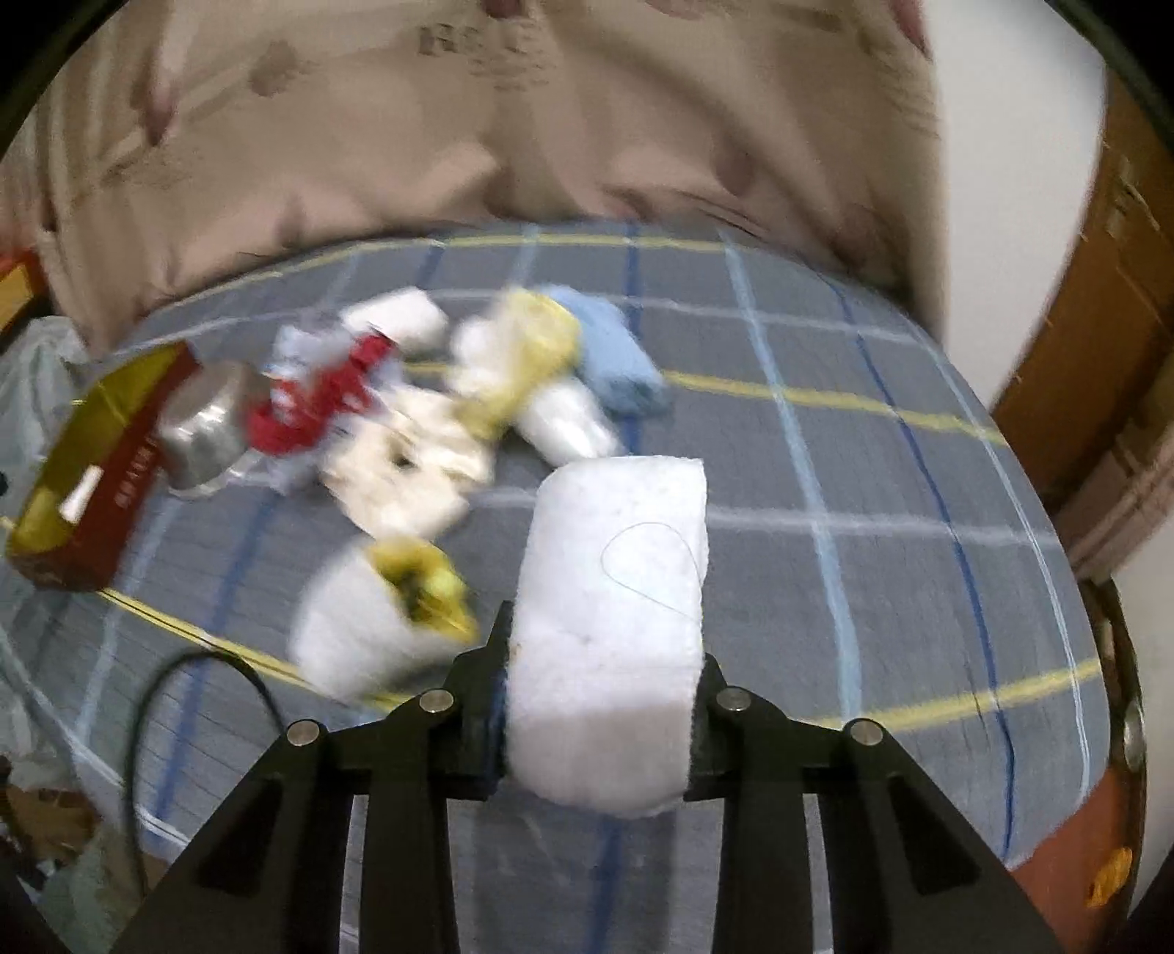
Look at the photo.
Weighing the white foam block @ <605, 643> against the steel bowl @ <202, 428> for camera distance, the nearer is the white foam block.
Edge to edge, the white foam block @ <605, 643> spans 4 centimeters.
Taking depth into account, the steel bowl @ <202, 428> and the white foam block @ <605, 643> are 30 centimeters apart.
